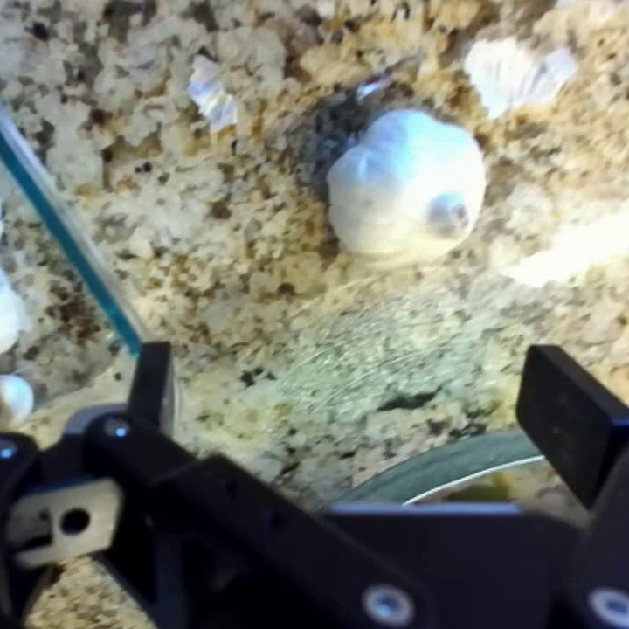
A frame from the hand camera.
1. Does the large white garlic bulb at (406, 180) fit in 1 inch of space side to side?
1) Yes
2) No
2
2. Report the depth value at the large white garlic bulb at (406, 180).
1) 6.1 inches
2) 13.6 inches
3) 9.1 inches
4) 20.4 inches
3
